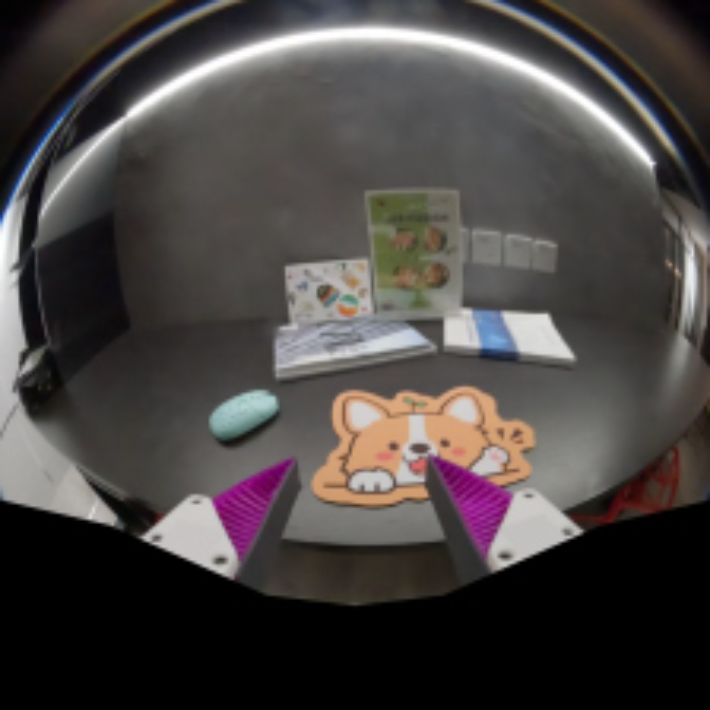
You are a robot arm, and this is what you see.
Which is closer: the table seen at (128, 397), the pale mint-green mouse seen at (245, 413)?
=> pale mint-green mouse
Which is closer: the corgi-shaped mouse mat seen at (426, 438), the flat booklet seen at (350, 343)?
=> corgi-shaped mouse mat
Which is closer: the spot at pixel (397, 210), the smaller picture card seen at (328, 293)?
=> spot at pixel (397, 210)
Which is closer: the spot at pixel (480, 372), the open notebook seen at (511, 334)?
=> spot at pixel (480, 372)
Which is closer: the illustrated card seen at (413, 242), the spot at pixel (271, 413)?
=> spot at pixel (271, 413)
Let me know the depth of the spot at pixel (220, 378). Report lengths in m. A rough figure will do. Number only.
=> 0.47
